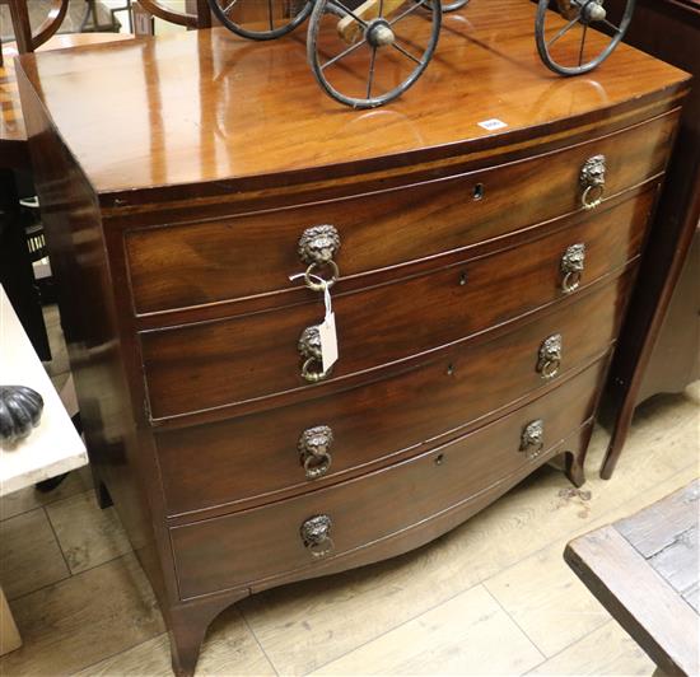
How wide does the brass lion head handle near [320, 255] measure? I need it in m. Answer: 0.05m.
The length of the bottom drawer near [373, 498] is what? I need it in m. Answer: 0.82m.
Edge to edge, how wide is the paper auction tag near [329, 332]? I need it in m. Answer: 0.03m.
Need to know how long the paper auction tag near [329, 332] is before moving on. I need it in m. Answer: 0.13m.
Which is larger in absolute terms, the brass lion head handle near [320, 255] or the top drawer near [378, 224]? Answer: The top drawer.
Guess the length of the second drawer near [381, 320]. I need it in m. Answer: 0.83m.
I'm curious how long the third drawer near [381, 412] is. I need it in m. Answer: 0.84m.
